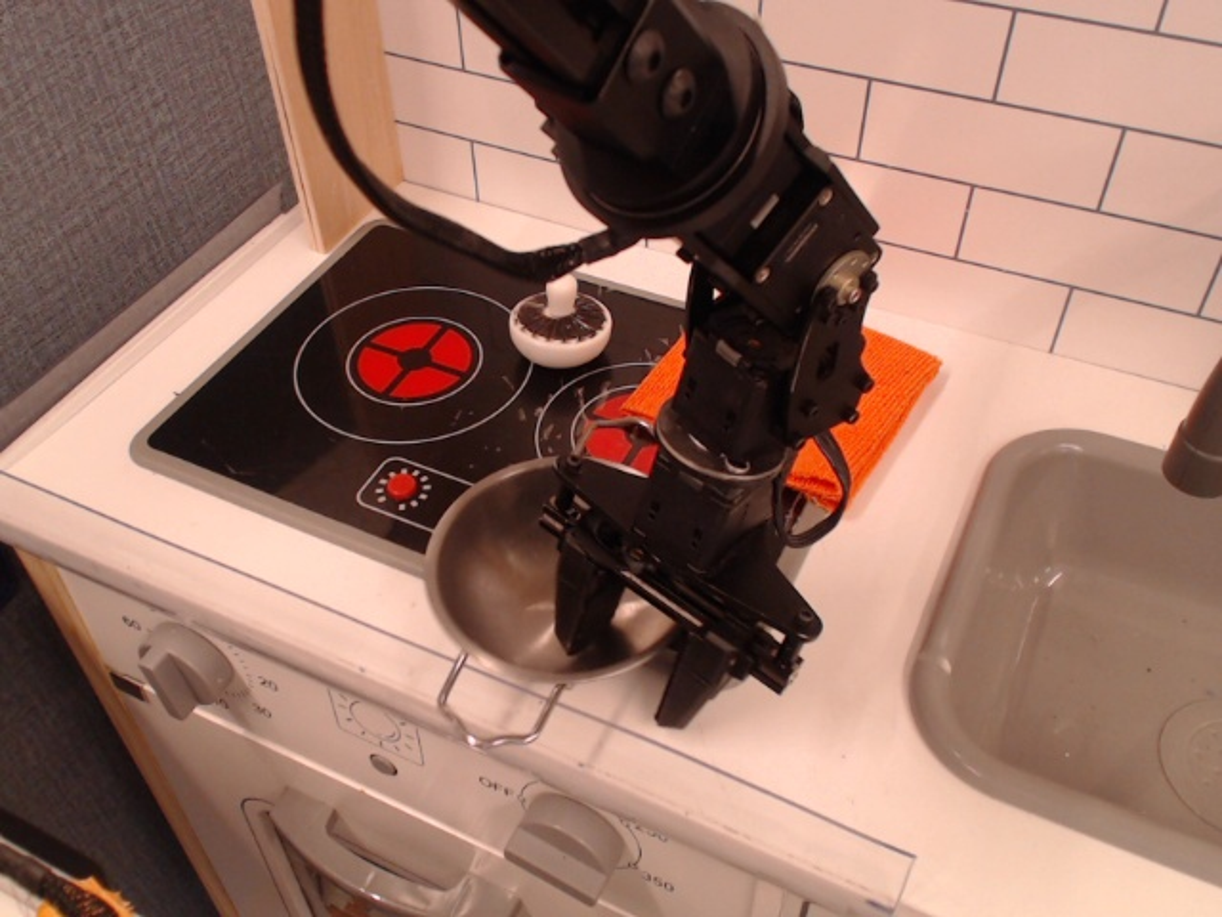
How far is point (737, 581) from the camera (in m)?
0.364
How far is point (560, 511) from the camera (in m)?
0.398
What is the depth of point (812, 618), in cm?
35.9
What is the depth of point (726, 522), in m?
0.353
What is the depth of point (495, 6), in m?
0.189
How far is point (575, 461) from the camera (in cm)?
38.9
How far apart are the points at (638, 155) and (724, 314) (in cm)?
11.6
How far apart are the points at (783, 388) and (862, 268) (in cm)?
4.1
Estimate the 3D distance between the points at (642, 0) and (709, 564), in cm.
19.9
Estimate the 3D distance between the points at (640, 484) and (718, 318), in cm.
8.0
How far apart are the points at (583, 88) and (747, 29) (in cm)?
4.9
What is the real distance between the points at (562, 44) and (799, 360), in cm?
13.1
